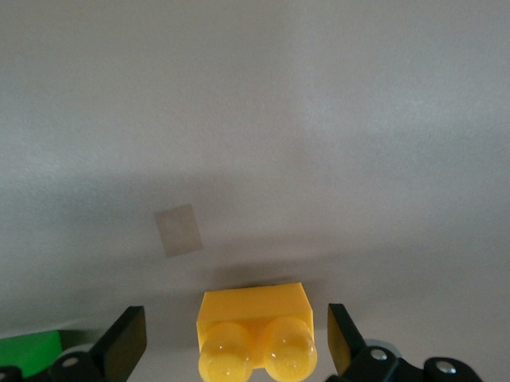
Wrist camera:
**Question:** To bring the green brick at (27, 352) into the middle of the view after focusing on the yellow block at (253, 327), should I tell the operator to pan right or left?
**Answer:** Left

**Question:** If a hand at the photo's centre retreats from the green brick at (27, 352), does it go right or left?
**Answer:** Right

